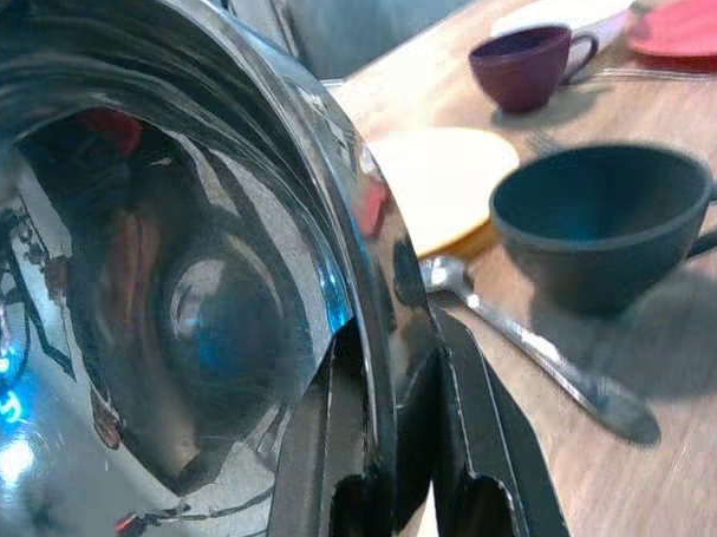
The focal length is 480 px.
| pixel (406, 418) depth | 6.9 centimeters |
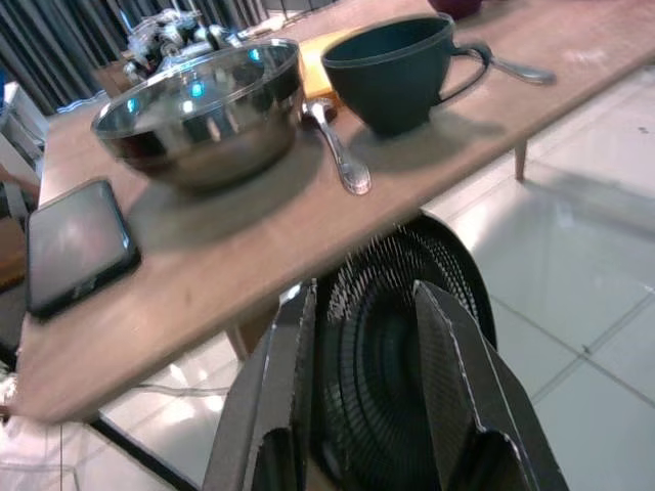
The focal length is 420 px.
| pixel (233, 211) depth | 29.8 centimeters |
